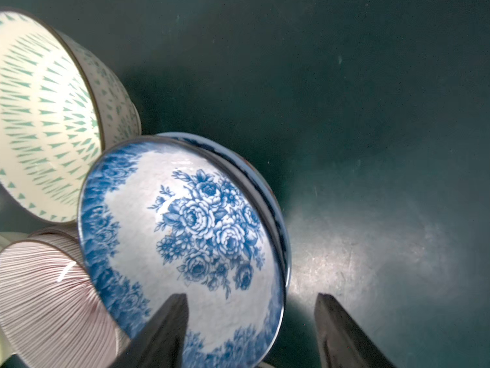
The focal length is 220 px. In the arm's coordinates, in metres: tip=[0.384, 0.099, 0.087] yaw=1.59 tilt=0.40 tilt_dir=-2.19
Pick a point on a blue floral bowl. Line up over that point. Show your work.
Blue floral bowl: at (173, 230)
Going straight down, the gripper lands at: (267, 275)
Error right in the image: about -0.068 m
Error up in the image: about 0.010 m
Image right, in the arm's axes = (cos(yaw), sin(yaw)) = (cos(1.59), sin(1.59)) = (-0.019, 1.000)
Image up, in the arm's axes = (-sin(yaw), cos(yaw)) = (-1.000, -0.019)
Move = error right * image right + error up * image up = -0.068 * (-0.019, 1.000) + 0.010 * (-1.000, -0.019) = (-0.009, -0.068) m
New position = tip + move = (0.384, 0.099) + (-0.009, -0.068) = (0.375, 0.031) m
Length of the move = sqrt((-0.009)^2 + (-0.068)^2) = 0.069 m
Lined up to begin with (within 0.02 m)? 0.069 >= 0.02, so no
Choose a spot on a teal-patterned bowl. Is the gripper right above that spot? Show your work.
Teal-patterned bowl: at (50, 105)
Going straight down, the gripper lands at: (267, 275)
Error right in the image: about -0.174 m
Error up in the image: about 0.088 m
Image right, in the arm's axes = (cos(yaw), sin(yaw)) = (cos(1.59), sin(1.59)) = (-0.019, 1.000)
Image up, in the arm's axes = (-sin(yaw), cos(yaw)) = (-1.000, -0.019)
Move = error right * image right + error up * image up = -0.174 * (-0.019, 1.000) + 0.088 * (-1.000, -0.019) = (-0.085, -0.176) m
New position = tip + move = (0.384, 0.099) + (-0.085, -0.176) = (0.299, -0.077) m
Length of the move = sqrt((-0.085)^2 + (-0.176)^2) = 0.195 m
Lined up (within 0.02 m)? 0.195 >= 0.02, so no
